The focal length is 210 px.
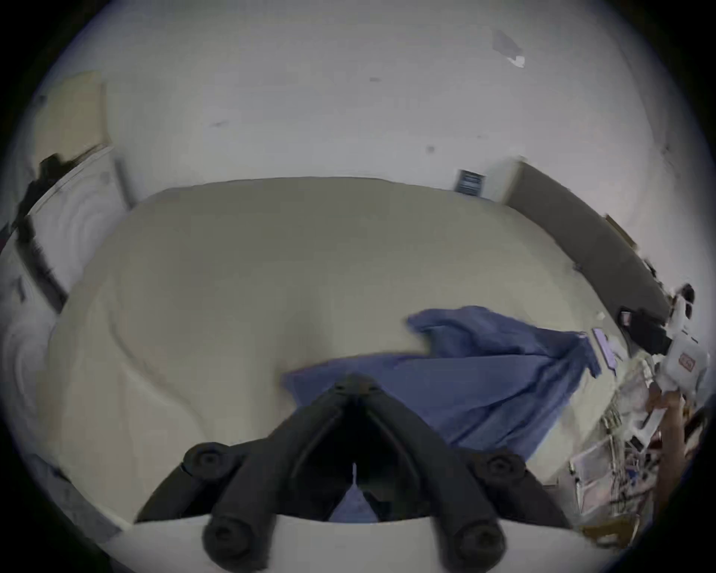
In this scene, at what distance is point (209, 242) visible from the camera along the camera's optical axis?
43.2 cm

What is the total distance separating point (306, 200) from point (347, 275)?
37.8 cm

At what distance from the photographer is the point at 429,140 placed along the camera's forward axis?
32.80 inches

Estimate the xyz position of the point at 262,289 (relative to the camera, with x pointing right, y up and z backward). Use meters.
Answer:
(-0.176, -0.003, -0.363)

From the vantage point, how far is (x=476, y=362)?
0.939 ft

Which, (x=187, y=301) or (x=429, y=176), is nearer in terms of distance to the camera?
(x=187, y=301)

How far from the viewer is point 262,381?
0.255m

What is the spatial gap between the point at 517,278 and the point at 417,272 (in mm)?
348

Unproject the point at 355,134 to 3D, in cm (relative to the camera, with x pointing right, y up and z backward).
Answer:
(-1.4, 67.7, -77.6)

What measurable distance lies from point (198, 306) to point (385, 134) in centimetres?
96.8

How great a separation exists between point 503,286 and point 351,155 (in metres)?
0.820

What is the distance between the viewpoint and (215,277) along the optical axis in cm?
36.2

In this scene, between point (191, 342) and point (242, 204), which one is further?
point (242, 204)

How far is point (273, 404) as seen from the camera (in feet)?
0.781

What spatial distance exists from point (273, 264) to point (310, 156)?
0.675 meters

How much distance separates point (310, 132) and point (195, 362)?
919mm

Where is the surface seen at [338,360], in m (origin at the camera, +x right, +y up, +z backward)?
(-0.029, -0.106, -0.296)

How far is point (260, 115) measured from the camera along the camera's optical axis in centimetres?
62.4

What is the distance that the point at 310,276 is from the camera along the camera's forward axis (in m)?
0.401

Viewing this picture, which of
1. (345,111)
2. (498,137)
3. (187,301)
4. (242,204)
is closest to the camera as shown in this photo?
(187,301)

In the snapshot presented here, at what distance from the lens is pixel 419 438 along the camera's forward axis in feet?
0.190

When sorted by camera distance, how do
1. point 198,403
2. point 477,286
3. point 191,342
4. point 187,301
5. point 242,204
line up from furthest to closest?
1. point 242,204
2. point 477,286
3. point 187,301
4. point 191,342
5. point 198,403
